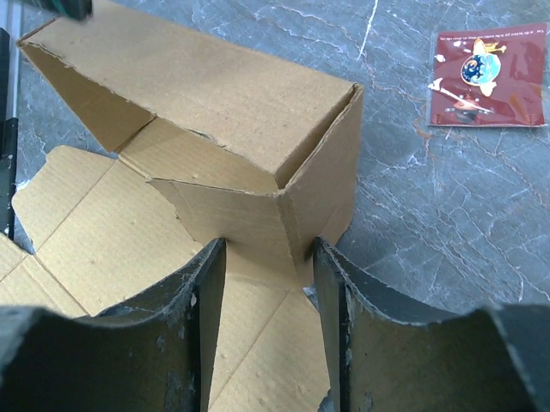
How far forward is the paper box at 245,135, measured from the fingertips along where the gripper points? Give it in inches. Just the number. 0.4
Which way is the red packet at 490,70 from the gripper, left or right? right
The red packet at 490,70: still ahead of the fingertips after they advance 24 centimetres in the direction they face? No.
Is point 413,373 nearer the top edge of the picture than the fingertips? No.
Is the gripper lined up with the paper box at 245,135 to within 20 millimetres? No.
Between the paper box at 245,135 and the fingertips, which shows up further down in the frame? The fingertips.
